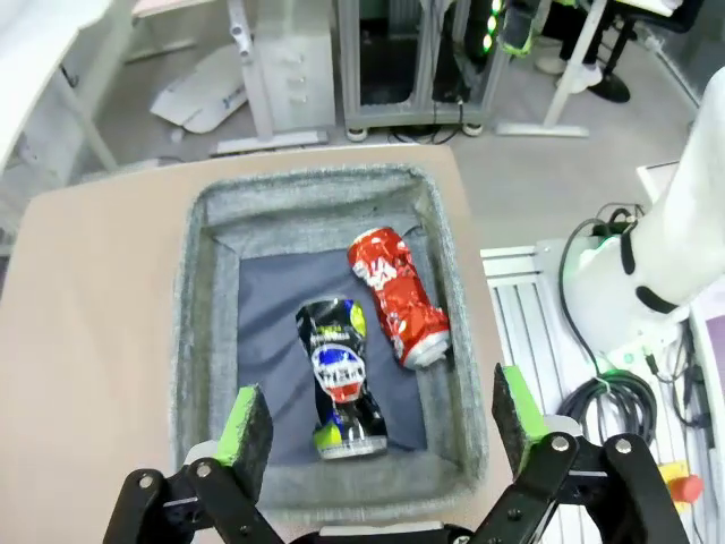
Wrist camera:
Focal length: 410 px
The z-distance from the camera to the spot at pixel (246, 60) is 121.9cm.
The z-distance from the camera to the dark can at (338, 380) is 30.4cm.
The z-distance from the camera to the spot at pixel (32, 124) is 115.6cm.
The z-distance from the camera to the red can at (397, 297) is 34.5cm.
The z-distance from the camera to the basket at (205, 295) is 36.2cm.
The z-distance from the camera to the spot at pixel (640, 59) is 197.5cm.
Of the spot at pixel (437, 24) and the spot at pixel (329, 374), the one nearer the lens is the spot at pixel (329, 374).
Comparing the spot at pixel (340, 435) with the spot at pixel (147, 168), the nearer to the camera is the spot at pixel (340, 435).
